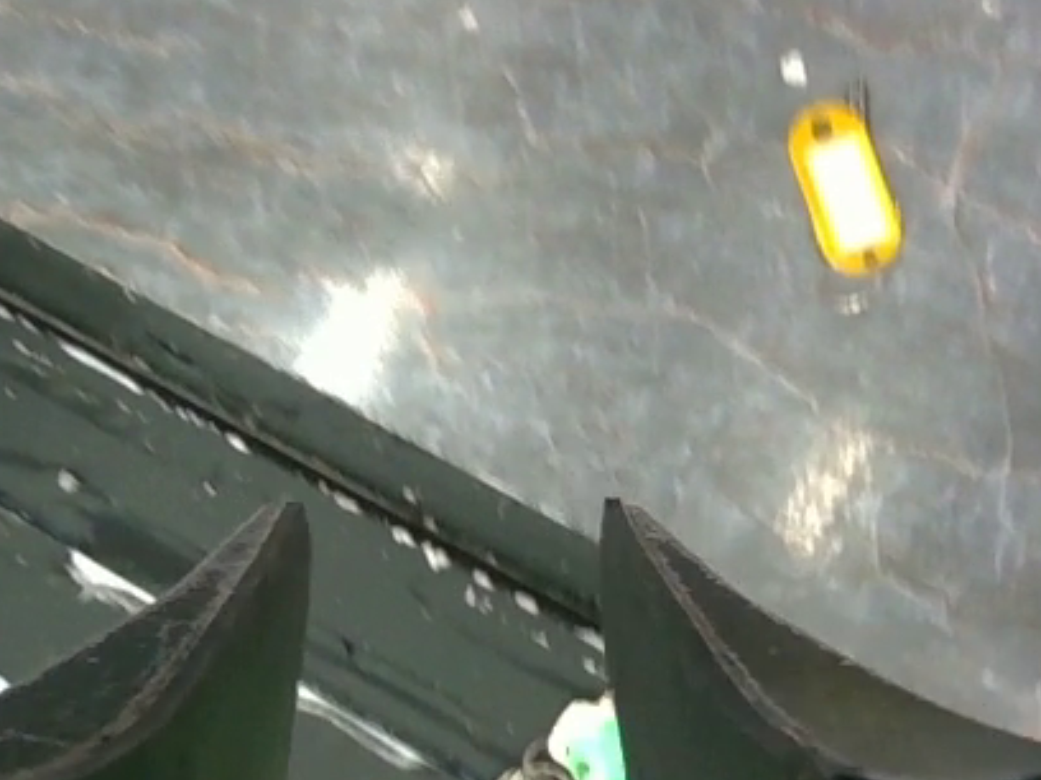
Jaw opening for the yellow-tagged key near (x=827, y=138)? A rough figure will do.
2 centimetres, roughly.

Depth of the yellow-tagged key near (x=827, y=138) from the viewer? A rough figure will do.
About 31 centimetres from the camera.

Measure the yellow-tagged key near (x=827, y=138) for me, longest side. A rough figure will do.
Roughly 5 centimetres at its longest.

